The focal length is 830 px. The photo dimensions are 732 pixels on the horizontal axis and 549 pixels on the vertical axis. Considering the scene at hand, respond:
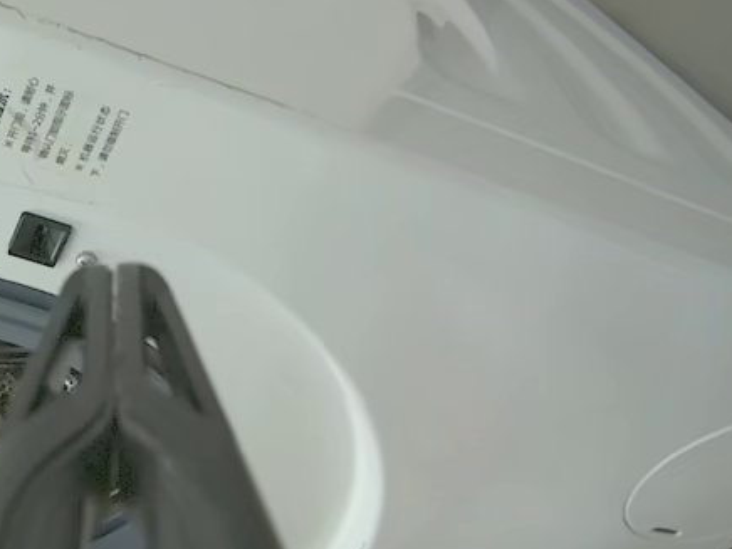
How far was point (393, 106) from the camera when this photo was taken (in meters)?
0.36

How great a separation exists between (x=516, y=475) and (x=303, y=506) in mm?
115

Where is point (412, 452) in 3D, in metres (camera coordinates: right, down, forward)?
(0.020, 0.088, 0.445)

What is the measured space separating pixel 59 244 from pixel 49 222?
12 mm

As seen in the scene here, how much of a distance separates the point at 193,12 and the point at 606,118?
28.2 cm

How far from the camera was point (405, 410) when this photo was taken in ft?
1.39

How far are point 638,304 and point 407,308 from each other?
0.336ft

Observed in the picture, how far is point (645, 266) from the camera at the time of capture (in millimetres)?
395

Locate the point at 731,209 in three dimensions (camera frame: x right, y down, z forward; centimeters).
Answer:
(18.0, -3.5, 49.7)

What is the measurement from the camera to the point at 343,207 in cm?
33.3

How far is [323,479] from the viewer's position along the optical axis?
48.0 cm

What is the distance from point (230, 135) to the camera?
0.30 metres

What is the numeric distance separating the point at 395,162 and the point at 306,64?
59 millimetres

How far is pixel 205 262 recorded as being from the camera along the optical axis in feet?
1.11

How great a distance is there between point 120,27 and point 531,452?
30.4 centimetres

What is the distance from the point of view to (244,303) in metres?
0.37

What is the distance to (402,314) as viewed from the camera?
0.38 m

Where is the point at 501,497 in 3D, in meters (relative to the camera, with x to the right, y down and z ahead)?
(0.068, 0.119, 0.490)
